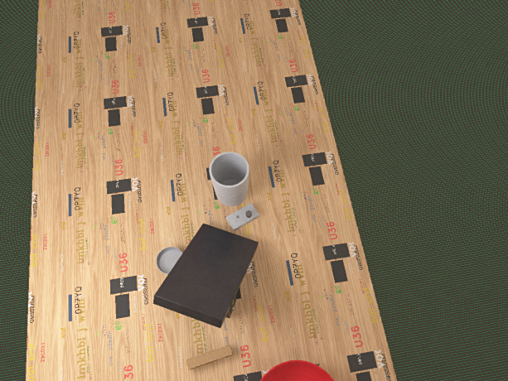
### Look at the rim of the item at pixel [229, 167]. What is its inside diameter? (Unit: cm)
approximately 8.1 cm

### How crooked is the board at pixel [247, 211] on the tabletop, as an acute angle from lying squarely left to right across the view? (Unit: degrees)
approximately 32 degrees

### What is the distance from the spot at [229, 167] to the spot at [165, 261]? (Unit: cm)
approximately 27.0 cm

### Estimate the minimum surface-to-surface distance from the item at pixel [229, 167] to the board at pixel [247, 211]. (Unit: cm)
approximately 1.6 cm

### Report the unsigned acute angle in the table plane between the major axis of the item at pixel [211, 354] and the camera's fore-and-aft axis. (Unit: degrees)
approximately 72 degrees

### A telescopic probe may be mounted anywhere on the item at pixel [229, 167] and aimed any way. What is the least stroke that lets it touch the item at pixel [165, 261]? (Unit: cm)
approximately 15.4 cm

